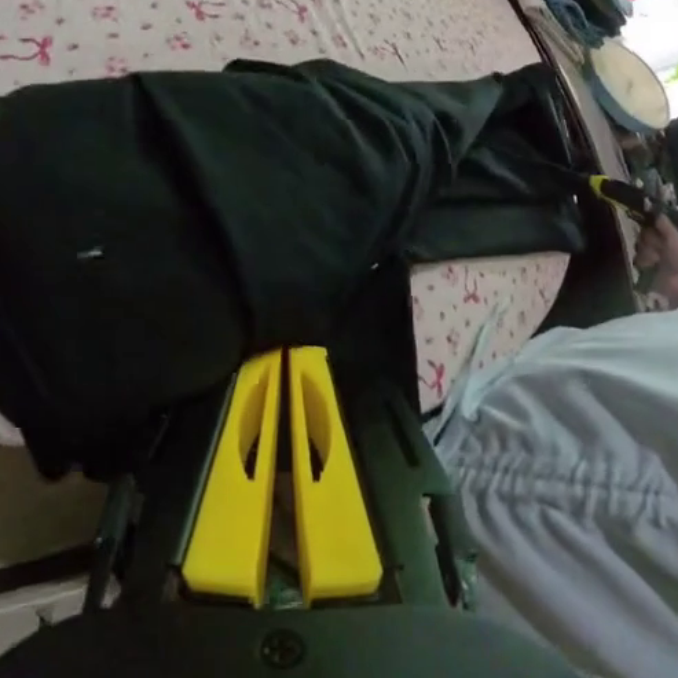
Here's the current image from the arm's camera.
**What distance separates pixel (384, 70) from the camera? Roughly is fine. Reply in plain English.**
Seen from the camera, pixel (384, 70) lies at a depth of 12 in.

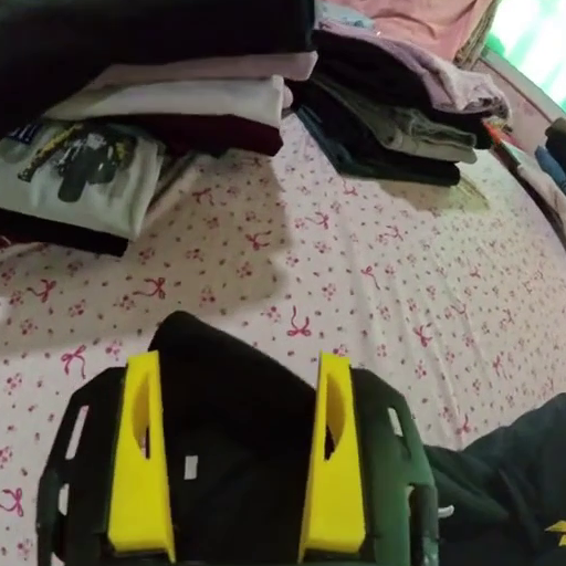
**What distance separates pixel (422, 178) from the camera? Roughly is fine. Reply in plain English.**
Seen from the camera, pixel (422, 178) lies at a depth of 19 in.

